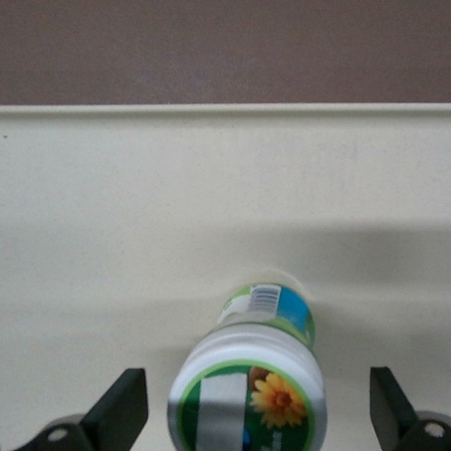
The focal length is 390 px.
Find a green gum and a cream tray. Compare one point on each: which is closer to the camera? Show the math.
Green gum: pixel (251, 409), depth ~ 12.6 cm
Cream tray: pixel (111, 200), depth ~ 20.1 cm
Depths: 12.6 < 20.1
Closer: green gum
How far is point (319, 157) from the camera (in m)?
0.19
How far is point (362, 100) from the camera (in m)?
0.19
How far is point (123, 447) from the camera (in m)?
0.12
